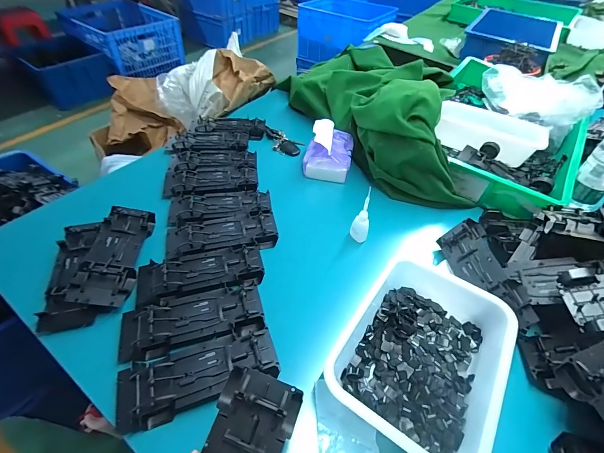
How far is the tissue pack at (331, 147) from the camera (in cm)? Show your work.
Opposite edges: (332, 121), (314, 179)
Real span ≈ 14.0 cm
Span in the image = √((332 - 314)² + (179 - 121)²) = 61 px
Focal length ≈ 310 px
Distance = focal length · real span / span in the image = 310 · 14.0 / 61 = 71.1 cm
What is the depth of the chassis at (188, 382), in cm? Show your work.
Opposite edges: (116, 404), (276, 355)
Real span ≈ 21.0 cm
Span in the image = √((276 - 116)² + (404 - 355)²) = 167 px
Distance = focal length · real span / span in the image = 310 · 21.0 / 167 = 39.0 cm
